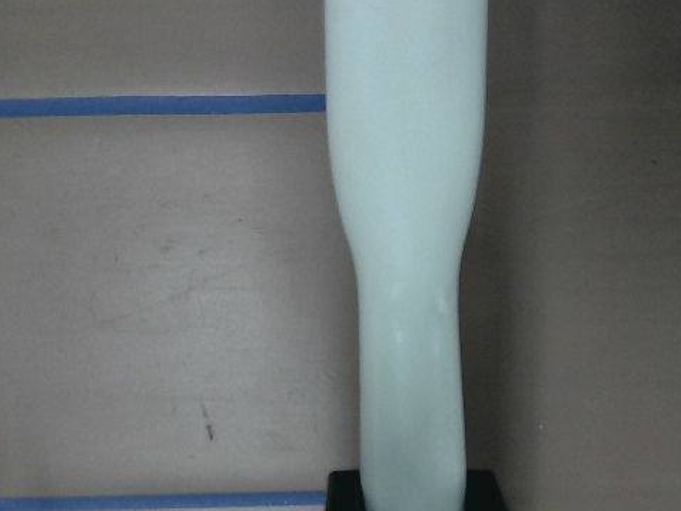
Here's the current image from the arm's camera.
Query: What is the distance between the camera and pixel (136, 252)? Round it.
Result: 39 cm
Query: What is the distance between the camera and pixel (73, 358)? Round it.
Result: 41 cm
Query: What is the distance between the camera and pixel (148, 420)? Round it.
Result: 41 cm
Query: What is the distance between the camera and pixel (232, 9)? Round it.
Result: 37 cm
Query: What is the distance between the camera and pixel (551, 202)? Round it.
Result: 38 cm
